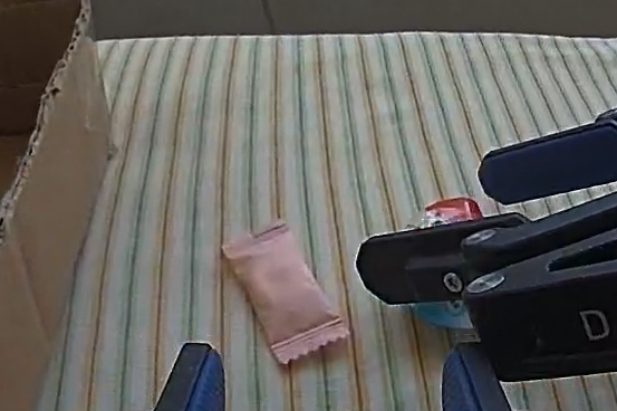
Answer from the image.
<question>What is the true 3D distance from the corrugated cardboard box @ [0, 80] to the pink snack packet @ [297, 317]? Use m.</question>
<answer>0.144 metres</answer>
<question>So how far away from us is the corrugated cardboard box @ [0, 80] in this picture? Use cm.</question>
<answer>23.5 centimetres</answer>
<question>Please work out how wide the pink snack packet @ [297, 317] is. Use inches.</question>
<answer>0.8 inches</answer>
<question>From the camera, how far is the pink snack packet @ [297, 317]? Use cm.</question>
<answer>19.5 centimetres</answer>
